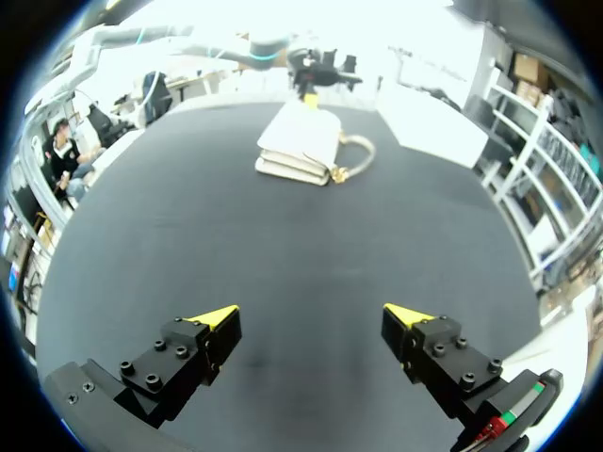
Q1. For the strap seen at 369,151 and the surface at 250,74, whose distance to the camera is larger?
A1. the surface at 250,74

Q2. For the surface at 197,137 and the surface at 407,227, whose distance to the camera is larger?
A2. the surface at 197,137

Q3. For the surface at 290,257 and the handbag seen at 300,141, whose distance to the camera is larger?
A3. the handbag seen at 300,141

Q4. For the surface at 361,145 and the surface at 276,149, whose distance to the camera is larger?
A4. the surface at 361,145

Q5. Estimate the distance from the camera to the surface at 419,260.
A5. approx. 27.5 cm

